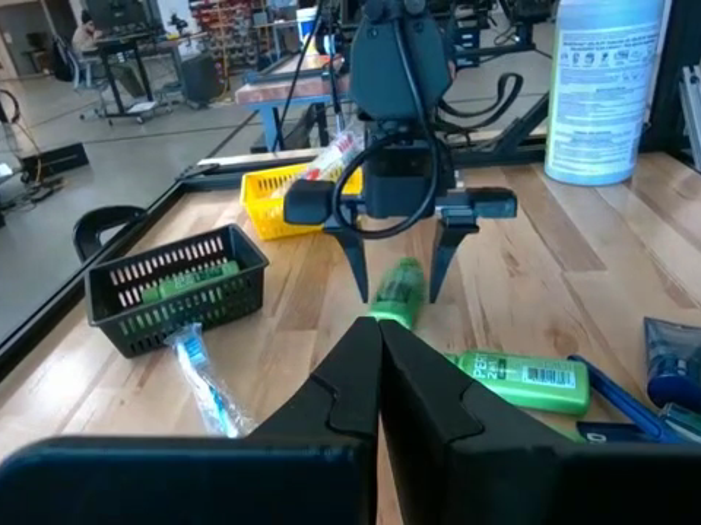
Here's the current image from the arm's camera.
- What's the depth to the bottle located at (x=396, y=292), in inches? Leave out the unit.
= 16.2
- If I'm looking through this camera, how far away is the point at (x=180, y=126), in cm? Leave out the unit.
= 489.8
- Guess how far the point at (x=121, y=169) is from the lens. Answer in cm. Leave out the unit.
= 394.0
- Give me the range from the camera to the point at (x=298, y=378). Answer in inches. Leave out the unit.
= 14.5
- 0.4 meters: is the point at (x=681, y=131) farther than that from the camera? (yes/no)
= yes
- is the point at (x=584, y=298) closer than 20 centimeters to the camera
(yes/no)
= no
